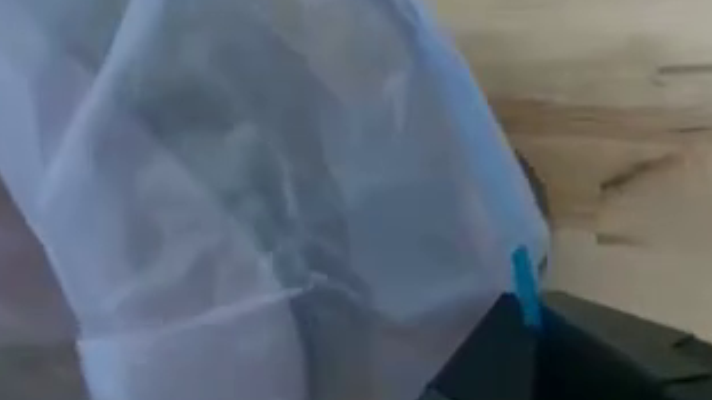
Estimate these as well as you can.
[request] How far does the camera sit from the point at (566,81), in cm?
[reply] 29.7cm
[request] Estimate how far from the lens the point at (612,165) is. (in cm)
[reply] 28.9cm
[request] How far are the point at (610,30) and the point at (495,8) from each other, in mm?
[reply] 51mm
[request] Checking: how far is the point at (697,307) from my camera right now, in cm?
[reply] 27.5cm
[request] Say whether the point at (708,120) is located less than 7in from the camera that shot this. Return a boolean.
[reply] false
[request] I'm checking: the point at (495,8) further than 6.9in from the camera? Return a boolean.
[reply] true
